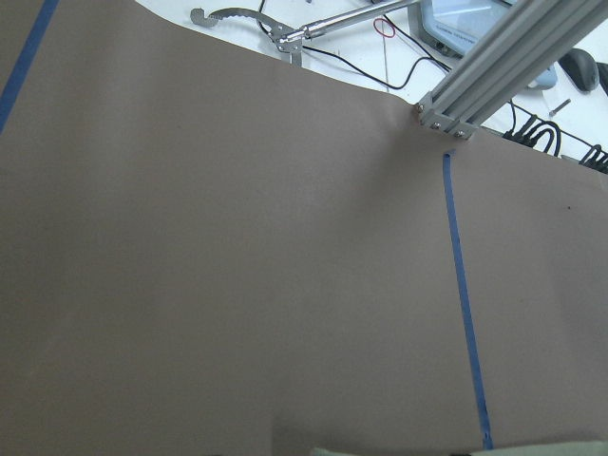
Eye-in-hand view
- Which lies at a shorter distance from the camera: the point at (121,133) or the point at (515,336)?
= point at (121,133)
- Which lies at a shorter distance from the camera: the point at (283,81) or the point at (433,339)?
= point at (433,339)
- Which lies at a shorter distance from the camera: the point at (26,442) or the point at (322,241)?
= point at (26,442)
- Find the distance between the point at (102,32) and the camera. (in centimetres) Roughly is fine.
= 37
